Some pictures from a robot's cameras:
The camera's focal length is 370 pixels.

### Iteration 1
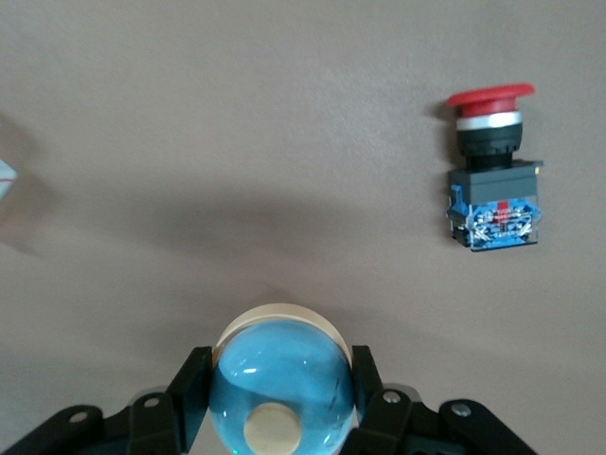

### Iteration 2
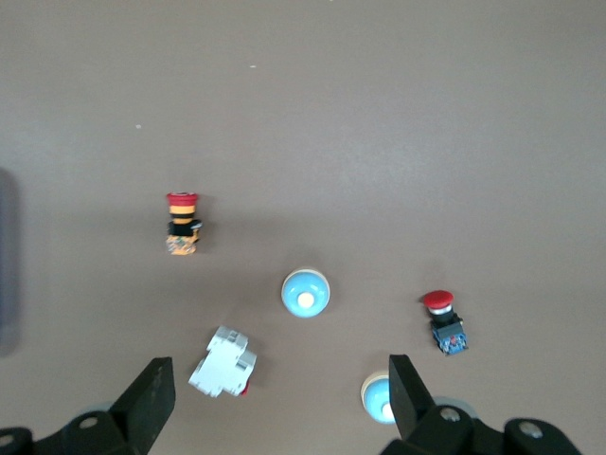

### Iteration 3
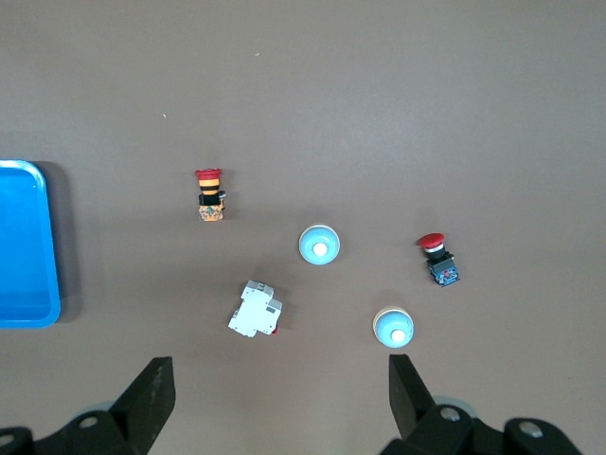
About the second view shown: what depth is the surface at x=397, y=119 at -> 47 centimeters.
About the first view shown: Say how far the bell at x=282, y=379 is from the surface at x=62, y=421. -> 7 centimeters.
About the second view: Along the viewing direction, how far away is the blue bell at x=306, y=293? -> 46 centimeters.
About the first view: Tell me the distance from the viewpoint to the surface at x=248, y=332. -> 14 centimeters.
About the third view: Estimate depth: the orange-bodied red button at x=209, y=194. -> 54 centimeters.
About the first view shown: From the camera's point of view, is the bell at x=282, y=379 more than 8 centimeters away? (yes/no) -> Yes.
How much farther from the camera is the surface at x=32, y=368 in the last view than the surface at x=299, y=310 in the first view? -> 47 centimeters.
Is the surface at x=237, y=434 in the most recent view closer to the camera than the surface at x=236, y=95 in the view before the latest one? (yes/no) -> No.
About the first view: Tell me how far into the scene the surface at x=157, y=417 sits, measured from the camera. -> 10 centimeters.
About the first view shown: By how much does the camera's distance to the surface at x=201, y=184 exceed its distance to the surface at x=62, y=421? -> 10 centimeters.
